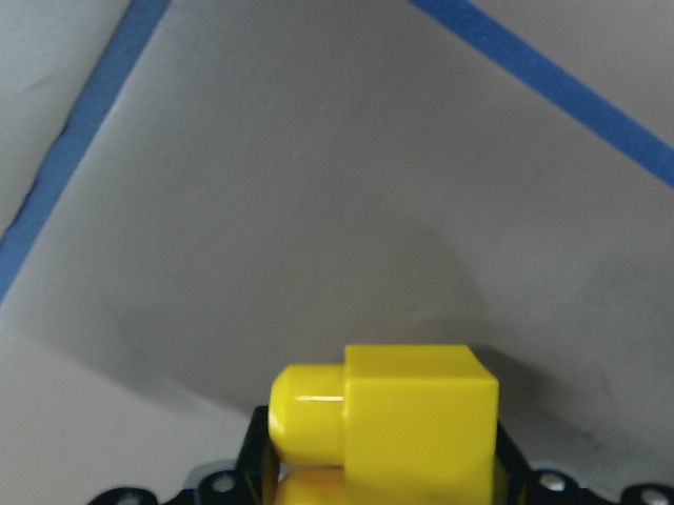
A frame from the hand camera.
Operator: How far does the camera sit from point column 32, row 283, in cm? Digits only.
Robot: 17.6
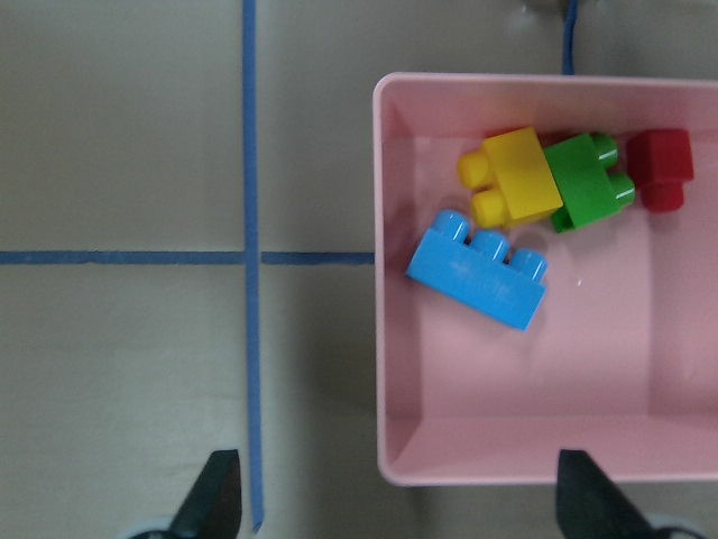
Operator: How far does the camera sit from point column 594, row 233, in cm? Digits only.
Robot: 41.2
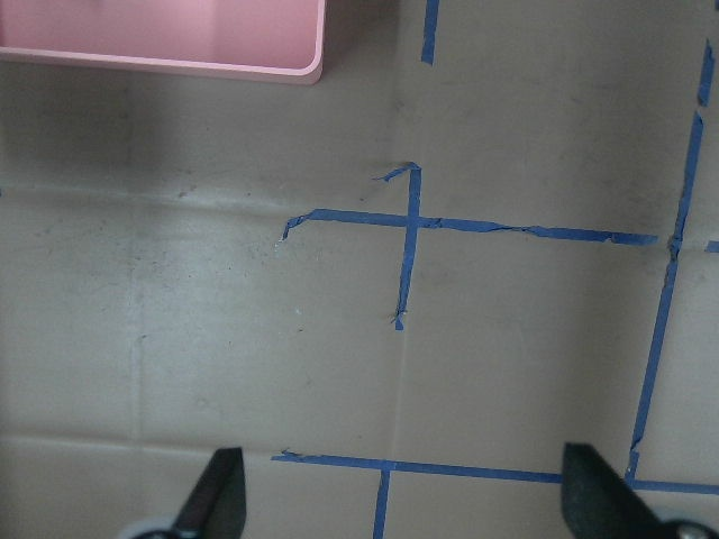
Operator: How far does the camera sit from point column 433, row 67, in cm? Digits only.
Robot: 44.2
